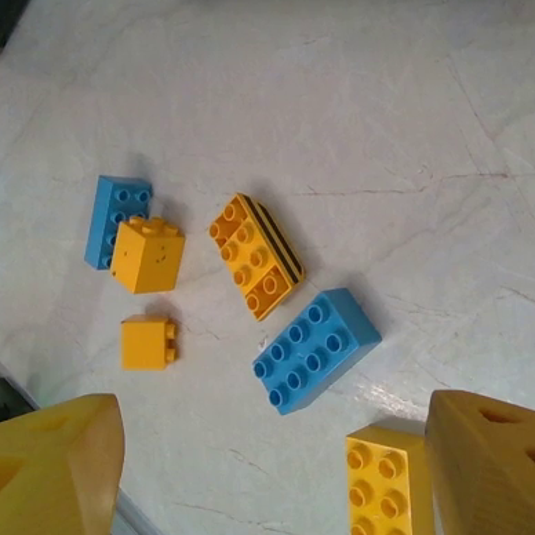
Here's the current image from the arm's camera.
- Would a rightward sideways sweep of the gripper, in the camera's view, be the direction that could clip the small blue brick near (119,221)?
- no
- If the small blue brick near (119,221) must end up exactly halfway across the photo, which way does it travel, right or left?
- right
